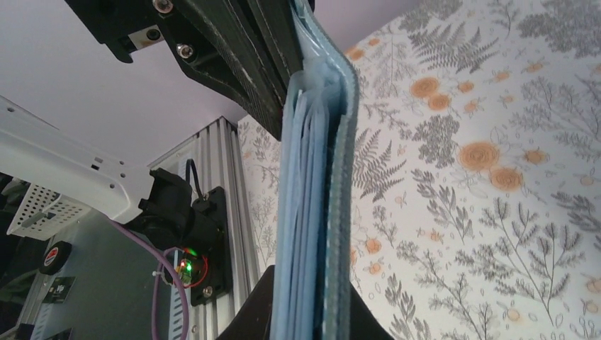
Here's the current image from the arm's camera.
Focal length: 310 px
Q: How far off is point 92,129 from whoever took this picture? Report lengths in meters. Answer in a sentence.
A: Measured from the camera, point 92,129 is 0.652 m away.
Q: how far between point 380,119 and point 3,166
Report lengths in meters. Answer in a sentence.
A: Going straight from point 380,119 to point 3,166 covers 0.453 m.
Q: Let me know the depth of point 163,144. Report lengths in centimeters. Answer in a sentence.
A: The distance from the camera to point 163,144 is 72.3 cm.
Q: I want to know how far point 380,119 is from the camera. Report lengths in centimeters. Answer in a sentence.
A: The estimated depth of point 380,119 from the camera is 46.2 cm.
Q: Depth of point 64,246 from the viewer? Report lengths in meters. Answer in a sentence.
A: Relative to the camera, point 64,246 sits at a depth of 0.713 m.
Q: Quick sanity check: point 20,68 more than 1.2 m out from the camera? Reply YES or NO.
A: NO
